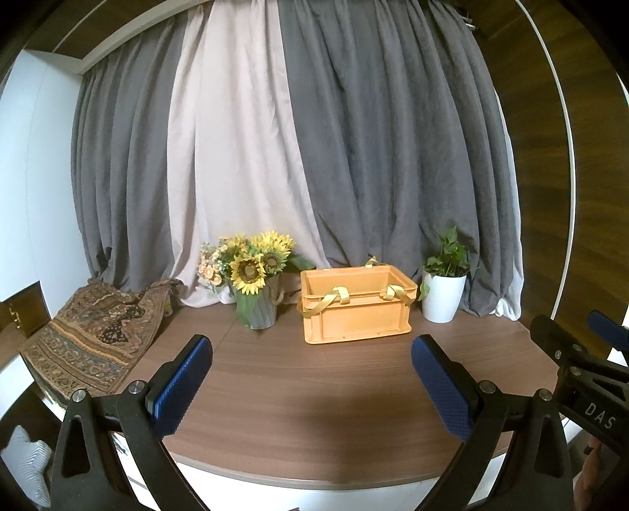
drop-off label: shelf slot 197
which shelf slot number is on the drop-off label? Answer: The label says shelf slot 197.
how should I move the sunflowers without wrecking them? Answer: Lift by the container, keep it upright.
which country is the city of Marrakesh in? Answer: Marrakesh is in Morocco.
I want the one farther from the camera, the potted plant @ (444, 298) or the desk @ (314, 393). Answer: the potted plant
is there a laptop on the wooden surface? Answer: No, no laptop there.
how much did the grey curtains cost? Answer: The photo can't tell me what the curtains cost.
